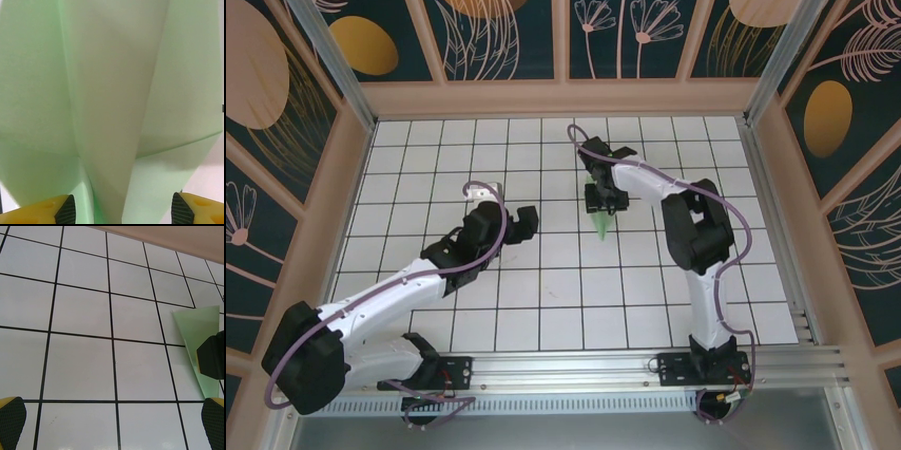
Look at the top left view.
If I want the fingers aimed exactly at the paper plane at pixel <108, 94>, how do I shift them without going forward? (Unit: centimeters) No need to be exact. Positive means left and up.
+1, +4

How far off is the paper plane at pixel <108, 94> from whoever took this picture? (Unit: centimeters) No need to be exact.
10

